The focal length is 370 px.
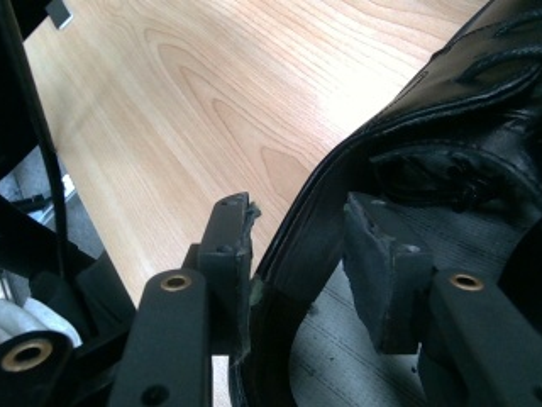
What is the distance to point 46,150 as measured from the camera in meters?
0.315

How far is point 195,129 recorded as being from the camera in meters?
0.259

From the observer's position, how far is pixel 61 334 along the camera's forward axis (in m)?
0.061

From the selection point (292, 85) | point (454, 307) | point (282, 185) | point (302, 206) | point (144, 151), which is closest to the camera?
point (454, 307)

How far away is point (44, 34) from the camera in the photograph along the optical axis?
0.380m

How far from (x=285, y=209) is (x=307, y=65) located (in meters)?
0.098

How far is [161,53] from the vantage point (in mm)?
299

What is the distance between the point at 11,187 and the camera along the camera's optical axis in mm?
1288

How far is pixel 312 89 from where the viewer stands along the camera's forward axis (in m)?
0.233

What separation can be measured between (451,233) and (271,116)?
128 millimetres

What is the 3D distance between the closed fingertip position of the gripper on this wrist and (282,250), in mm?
9

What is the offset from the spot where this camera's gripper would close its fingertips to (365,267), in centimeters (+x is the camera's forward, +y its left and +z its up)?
(-2.5, -1.4, -0.9)

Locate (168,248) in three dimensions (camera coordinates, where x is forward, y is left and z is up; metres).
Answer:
(0.236, 0.066, -0.029)

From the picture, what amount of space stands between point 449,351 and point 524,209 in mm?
130

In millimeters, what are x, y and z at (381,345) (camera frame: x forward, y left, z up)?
(79, -24, -30)

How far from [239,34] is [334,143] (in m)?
0.122

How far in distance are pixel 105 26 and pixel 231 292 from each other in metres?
0.356

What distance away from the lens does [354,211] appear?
0.095 meters

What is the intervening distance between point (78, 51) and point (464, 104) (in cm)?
36.3

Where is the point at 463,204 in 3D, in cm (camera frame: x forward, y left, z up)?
(16.9, -8.8, 0.0)

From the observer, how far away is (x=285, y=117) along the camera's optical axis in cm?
23.4

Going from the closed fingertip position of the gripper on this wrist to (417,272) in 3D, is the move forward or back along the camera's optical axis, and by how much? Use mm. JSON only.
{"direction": "back", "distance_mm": 39}

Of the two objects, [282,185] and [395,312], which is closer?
[395,312]

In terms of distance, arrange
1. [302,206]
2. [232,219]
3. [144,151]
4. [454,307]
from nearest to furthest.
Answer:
[454,307] → [232,219] → [302,206] → [144,151]

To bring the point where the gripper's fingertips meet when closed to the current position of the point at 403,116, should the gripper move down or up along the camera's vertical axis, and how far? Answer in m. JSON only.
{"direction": "up", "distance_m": 0.026}

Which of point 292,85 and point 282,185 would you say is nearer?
point 282,185

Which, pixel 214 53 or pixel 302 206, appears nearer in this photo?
pixel 302 206
